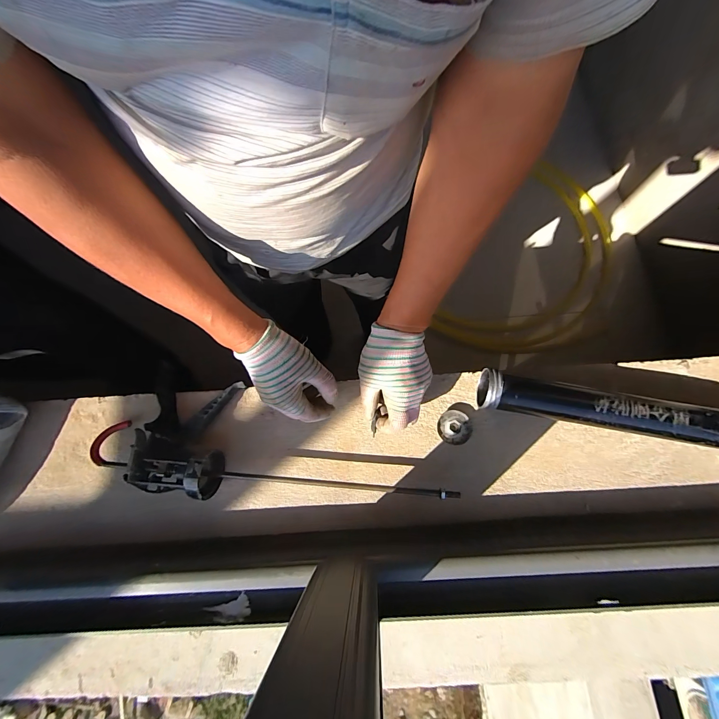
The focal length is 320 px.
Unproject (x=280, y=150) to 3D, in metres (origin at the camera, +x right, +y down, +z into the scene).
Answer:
(-0.058, -0.154, 0.234)

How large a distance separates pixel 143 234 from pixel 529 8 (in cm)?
31.6

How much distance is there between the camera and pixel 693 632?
0.386 m

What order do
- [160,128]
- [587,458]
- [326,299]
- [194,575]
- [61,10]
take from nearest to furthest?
[61,10] → [160,128] → [194,575] → [587,458] → [326,299]

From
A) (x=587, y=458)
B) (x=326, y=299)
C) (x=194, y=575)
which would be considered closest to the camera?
(x=194, y=575)

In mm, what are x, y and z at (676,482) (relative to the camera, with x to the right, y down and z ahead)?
(431, 167, 432)

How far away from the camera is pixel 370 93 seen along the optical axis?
0.196m

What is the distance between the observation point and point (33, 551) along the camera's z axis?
442 millimetres

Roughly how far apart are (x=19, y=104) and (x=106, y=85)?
7.2 centimetres

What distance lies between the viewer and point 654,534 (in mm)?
417

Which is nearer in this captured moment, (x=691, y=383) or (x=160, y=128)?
(x=160, y=128)

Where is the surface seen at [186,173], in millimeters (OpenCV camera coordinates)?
(-143, -154, 264)

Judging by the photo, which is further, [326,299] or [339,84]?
[326,299]

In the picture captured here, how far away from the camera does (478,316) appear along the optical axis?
107.65 inches

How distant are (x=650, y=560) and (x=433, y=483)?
24.6 centimetres

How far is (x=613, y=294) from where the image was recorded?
143.2 cm

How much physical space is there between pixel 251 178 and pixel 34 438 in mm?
542

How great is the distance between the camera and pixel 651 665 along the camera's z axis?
37.8 centimetres

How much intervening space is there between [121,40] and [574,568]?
57.1 cm

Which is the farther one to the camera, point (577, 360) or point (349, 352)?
point (577, 360)

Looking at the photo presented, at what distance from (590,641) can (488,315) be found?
99.74 inches

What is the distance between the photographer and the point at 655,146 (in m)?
1.283

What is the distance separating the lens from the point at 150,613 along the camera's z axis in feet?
1.276
